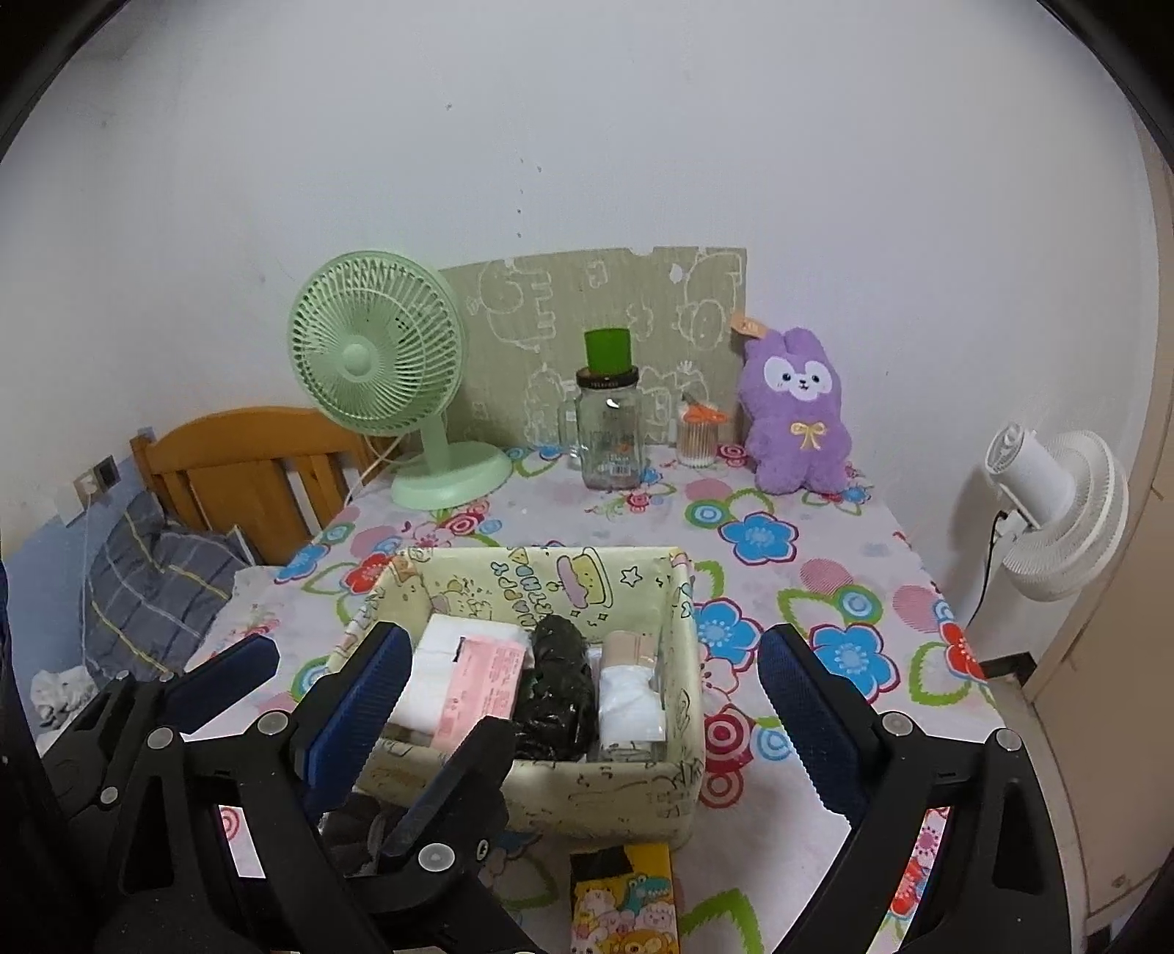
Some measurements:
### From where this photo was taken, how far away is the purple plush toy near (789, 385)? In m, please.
0.492 metres

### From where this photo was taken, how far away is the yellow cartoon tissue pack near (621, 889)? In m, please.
0.160 metres

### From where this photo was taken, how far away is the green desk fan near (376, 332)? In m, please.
0.396 metres

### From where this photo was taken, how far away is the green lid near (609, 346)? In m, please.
0.477 metres

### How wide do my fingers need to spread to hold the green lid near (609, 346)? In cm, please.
5.0 centimetres

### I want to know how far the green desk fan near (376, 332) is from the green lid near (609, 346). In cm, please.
24.9 centimetres

